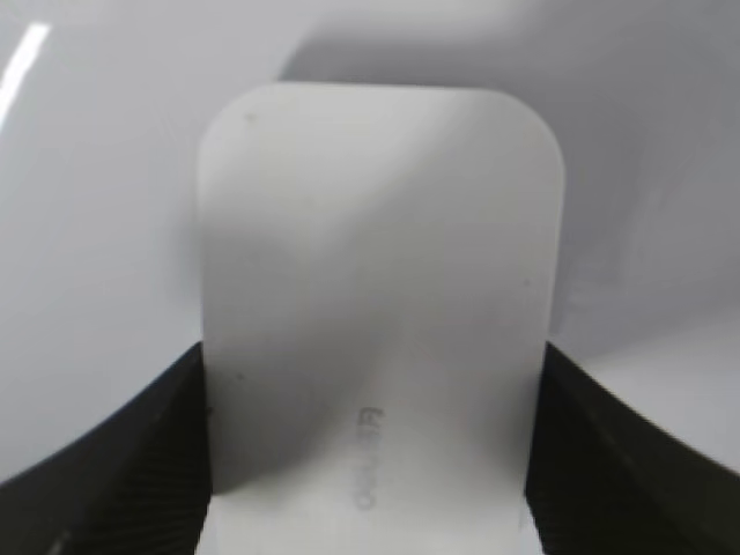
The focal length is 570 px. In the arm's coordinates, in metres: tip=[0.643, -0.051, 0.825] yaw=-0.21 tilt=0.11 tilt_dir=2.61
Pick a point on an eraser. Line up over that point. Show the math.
Eraser: at (377, 289)
Where the gripper would land: (367, 375)
Error right in the picture ≈ 0.003 m
Error up in the picture ≈ 0.027 m
Picture right, in the arm's axes = (cos(yaw), sin(yaw)) = (cos(-0.21), sin(-0.21)) = (0.978, -0.208)
Picture up, in the arm's axes = (-sin(yaw), cos(yaw)) = (0.208, 0.978)
Move = error right · picture right + error up · picture up = 0.003 · (0.978, -0.208) + 0.027 · (0.208, 0.978) = (0.009, 0.026) m
Target = tip + move = (0.643, -0.051) + (0.009, 0.026) = (0.652, -0.025) m
Distance to move = √(0.009² + 0.026²) = 0.028 m
Lined up before the move (within 0.02 m)? 0.028 ≥ 0.02, so no
